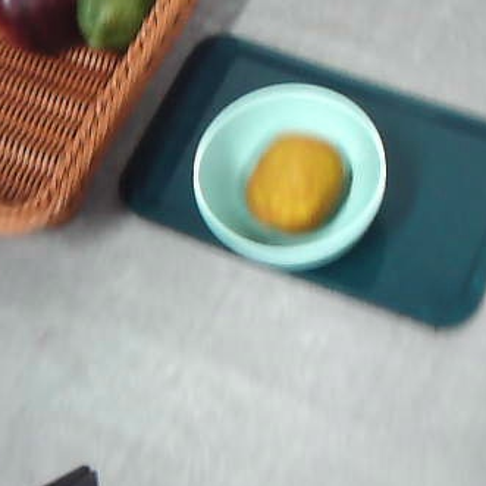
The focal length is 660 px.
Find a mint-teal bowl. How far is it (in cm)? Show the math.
Location: (235, 138)
Opposite edges: (194, 176), (385, 176)
Size in the image = 385 - 194 = 191 px
True size ≈ 11.8 cm
Distance = focal length · true size / size in the image = 660 · 11.8 / 191 = 40.8 cm
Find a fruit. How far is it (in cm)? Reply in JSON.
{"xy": [33, 9], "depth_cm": 45.3}
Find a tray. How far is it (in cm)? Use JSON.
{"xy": [425, 259], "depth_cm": 45.0}
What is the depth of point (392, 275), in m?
0.448
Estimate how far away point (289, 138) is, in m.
0.431
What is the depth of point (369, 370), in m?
0.432
